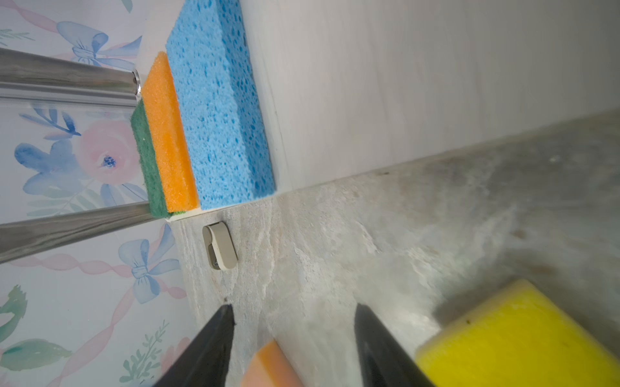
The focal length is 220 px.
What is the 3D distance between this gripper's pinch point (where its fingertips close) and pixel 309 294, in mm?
134

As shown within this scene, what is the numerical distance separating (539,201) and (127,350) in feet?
2.285

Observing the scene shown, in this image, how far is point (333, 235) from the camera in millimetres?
186

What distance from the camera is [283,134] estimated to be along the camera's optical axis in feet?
0.381

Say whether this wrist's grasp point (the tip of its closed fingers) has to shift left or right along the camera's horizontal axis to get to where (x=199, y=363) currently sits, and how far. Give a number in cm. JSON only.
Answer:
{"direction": "left", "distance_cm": 2.6}

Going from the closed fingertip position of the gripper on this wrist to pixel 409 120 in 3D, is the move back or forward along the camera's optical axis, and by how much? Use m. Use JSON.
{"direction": "back", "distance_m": 0.022}

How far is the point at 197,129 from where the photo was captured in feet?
0.494

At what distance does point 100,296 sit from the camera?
0.466m

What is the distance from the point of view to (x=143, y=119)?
0.224m

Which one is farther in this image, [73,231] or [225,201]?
[73,231]

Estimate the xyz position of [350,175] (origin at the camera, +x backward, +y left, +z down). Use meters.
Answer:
(-0.091, -0.024, -0.007)

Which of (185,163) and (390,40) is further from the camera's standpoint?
(185,163)

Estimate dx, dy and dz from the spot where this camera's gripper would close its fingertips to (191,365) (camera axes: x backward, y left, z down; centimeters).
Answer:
(3.1, 2.8, -0.4)

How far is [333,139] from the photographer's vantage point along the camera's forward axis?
94 mm

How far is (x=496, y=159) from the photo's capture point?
10.7 cm

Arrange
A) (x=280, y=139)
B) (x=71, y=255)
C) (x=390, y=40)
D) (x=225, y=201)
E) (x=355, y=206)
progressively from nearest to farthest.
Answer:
1. (x=390, y=40)
2. (x=280, y=139)
3. (x=225, y=201)
4. (x=355, y=206)
5. (x=71, y=255)

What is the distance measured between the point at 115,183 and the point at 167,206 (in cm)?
42.6

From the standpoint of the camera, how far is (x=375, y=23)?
0.075 metres

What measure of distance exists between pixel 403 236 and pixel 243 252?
0.216 meters

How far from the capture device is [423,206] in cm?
13.3

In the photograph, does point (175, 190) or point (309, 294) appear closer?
point (175, 190)

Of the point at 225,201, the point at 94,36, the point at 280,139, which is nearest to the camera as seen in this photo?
the point at 280,139

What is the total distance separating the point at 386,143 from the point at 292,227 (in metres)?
0.155

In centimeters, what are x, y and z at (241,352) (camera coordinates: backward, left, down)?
(-35.8, 8.5, 24.5)

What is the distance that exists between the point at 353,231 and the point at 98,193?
1.919 feet

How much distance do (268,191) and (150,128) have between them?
16.3 cm

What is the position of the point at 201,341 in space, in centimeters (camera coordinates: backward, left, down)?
(-7.2, 3.1, 4.6)
